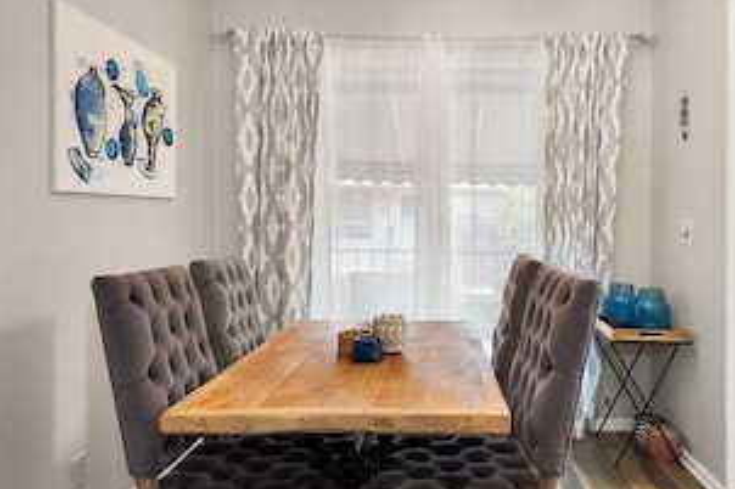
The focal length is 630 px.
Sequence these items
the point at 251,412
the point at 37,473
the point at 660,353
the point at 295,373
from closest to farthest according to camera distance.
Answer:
the point at 251,412 < the point at 295,373 < the point at 37,473 < the point at 660,353

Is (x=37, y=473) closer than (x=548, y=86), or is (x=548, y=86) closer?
(x=37, y=473)

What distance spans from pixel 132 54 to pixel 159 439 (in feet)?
5.43

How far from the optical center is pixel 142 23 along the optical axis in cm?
283

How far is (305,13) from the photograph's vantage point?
3.57m

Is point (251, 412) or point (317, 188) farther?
point (317, 188)

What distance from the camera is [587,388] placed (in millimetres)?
3307

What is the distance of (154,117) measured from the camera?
2.91 meters

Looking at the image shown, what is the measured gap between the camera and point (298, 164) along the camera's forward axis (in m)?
3.52

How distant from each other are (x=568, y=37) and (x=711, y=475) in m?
2.31

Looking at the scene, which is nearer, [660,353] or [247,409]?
[247,409]

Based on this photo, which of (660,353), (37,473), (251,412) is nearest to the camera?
(251,412)

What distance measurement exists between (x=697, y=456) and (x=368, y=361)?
1.90 metres

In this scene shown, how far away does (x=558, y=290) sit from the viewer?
5.98 feet

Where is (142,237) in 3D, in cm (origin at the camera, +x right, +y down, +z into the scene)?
(-95, -4, 288)

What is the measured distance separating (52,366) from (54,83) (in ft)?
3.11

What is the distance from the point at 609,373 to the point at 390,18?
2349 mm

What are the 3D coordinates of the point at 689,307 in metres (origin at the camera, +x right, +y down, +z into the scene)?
(1.59, 0.31, 2.94)

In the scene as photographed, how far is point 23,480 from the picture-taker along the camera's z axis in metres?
2.13

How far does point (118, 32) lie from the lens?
262cm

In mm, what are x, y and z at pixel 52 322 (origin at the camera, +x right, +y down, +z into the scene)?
(-1033, 254, 2274)

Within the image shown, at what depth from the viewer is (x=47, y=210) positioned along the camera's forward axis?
2225 mm

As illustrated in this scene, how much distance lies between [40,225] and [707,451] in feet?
9.35
